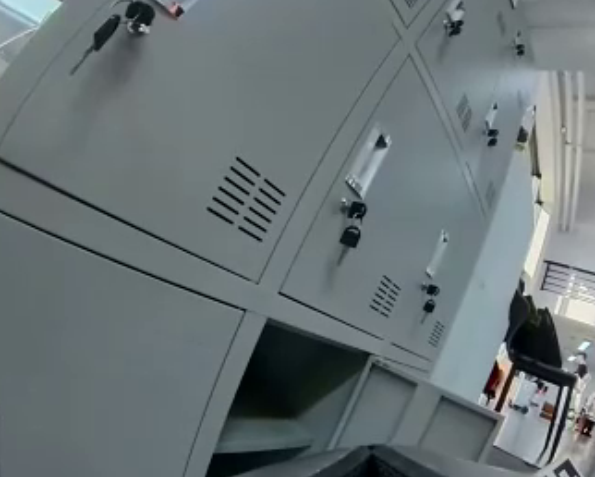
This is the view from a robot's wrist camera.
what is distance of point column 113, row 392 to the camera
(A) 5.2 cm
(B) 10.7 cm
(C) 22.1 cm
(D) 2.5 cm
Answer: (C)
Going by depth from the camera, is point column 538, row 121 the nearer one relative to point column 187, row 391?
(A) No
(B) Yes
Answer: (A)
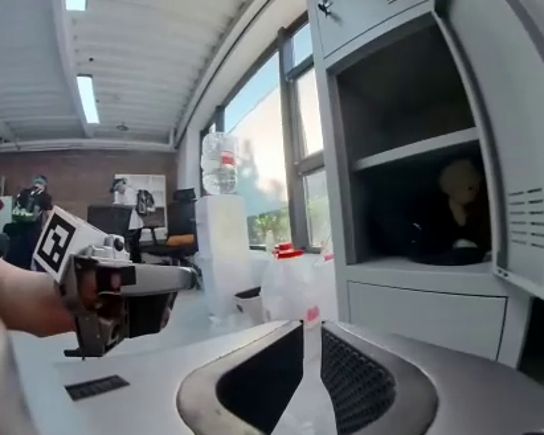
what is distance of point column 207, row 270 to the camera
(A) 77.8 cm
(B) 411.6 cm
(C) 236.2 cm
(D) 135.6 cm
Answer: (D)
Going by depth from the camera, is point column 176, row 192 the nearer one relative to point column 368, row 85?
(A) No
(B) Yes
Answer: (A)
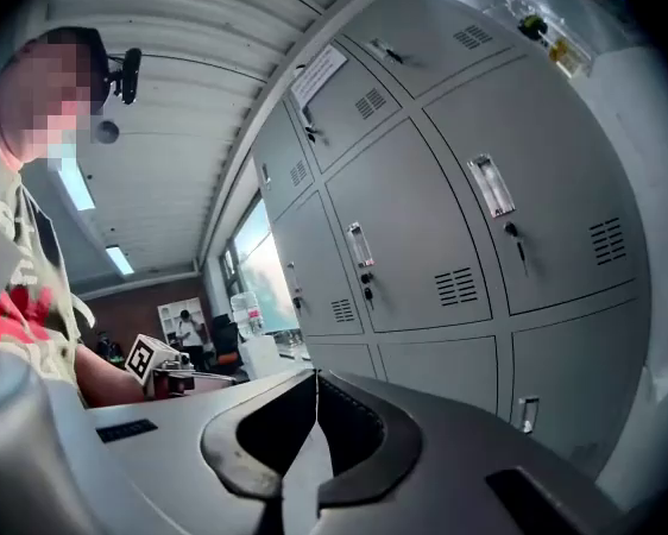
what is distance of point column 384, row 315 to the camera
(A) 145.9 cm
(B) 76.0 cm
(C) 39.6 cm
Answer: (C)
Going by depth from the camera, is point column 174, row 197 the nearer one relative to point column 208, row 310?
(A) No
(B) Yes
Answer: (B)
